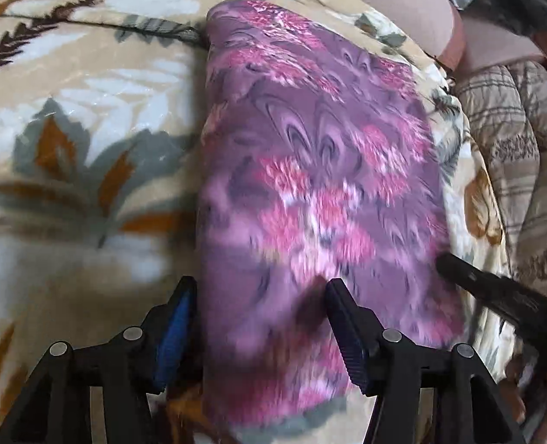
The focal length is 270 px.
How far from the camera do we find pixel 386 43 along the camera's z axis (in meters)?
0.39

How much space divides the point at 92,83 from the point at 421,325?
287mm

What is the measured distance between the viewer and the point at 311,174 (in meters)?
0.12

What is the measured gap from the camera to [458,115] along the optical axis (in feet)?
1.32

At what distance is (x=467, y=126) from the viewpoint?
0.42 meters

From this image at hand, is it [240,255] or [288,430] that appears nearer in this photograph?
[240,255]

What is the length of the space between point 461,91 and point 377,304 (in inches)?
24.54

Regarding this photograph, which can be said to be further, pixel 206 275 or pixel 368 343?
pixel 206 275

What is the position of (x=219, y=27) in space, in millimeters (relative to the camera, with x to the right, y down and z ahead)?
(-36, -138, 148)

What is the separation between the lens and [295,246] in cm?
11.1

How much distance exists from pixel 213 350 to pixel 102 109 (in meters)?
0.16

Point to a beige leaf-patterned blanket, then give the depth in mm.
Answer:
(46, 162), 108 mm

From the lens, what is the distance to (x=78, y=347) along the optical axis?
0.09m

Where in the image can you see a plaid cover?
(523, 132)

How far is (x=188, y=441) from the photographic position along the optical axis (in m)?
0.10

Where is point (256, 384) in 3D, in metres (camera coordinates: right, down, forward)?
(-0.006, 0.067, 0.094)

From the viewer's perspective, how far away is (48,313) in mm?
88

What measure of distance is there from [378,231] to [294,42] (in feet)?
0.48

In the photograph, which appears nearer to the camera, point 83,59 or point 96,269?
point 96,269
